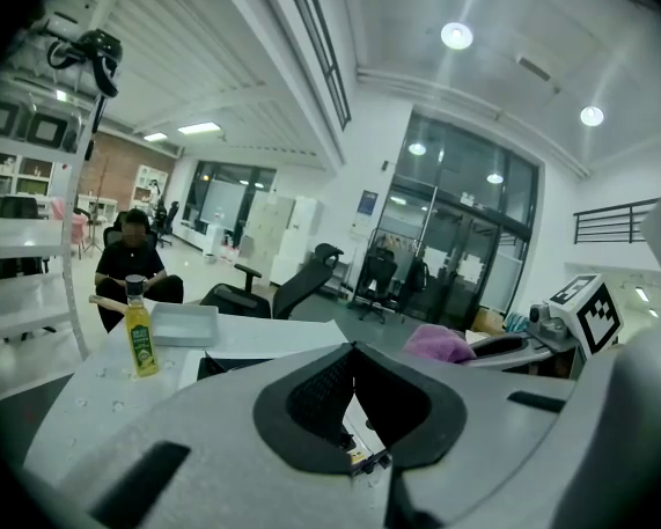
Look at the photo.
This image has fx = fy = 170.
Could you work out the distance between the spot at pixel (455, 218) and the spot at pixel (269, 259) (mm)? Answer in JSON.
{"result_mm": 3761}
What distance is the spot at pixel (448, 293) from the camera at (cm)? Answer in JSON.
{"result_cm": 307.9}
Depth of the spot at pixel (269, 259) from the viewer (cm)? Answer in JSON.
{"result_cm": 319.9}
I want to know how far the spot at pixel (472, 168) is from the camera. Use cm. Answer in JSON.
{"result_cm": 279.2}
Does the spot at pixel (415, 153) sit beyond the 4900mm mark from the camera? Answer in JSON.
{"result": false}
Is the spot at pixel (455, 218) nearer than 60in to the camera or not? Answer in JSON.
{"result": false}
